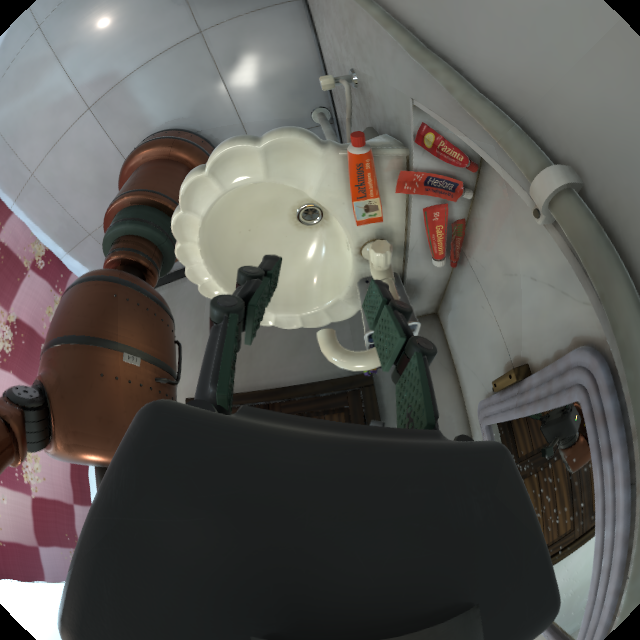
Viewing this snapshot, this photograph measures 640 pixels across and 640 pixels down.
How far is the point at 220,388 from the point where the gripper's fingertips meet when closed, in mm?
111

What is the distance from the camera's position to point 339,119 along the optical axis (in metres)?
0.793

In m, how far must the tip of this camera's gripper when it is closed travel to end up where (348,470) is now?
0.137

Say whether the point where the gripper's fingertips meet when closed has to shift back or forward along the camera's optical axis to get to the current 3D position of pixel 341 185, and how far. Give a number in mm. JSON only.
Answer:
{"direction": "forward", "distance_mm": 164}

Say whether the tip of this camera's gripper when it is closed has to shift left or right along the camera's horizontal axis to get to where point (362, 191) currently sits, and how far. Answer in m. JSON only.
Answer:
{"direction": "right", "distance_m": 0.058}

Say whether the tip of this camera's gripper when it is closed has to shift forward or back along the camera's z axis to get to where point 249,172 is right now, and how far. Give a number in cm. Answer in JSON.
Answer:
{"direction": "forward", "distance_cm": 13.6}

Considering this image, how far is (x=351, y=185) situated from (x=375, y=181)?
34mm

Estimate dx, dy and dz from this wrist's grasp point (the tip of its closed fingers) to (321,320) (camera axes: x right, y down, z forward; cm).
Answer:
(0.1, 1.8, 53.0)

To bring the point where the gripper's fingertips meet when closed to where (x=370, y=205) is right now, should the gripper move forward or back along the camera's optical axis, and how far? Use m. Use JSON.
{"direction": "forward", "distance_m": 0.195}

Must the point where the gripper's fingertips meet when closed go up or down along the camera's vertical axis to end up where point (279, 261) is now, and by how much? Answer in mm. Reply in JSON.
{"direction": "up", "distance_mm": 22}

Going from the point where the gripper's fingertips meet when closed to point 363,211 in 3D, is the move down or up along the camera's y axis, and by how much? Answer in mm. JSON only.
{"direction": "up", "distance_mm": 153}

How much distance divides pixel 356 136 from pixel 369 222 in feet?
0.554

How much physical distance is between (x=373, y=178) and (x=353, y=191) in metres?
0.036

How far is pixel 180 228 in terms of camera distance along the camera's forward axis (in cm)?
36.2

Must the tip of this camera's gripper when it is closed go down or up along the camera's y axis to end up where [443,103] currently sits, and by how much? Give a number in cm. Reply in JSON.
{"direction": "up", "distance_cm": 17.7}

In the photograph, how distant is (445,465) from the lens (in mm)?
44

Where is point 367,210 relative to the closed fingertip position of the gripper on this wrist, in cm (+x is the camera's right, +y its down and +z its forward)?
(7.2, -15.5, 20.6)

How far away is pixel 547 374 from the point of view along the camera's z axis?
211 millimetres

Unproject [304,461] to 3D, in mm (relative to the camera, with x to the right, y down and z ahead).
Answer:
(-3, 24, 40)

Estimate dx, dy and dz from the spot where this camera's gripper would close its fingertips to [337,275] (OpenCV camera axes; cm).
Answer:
(3.9, -8.8, 43.3)
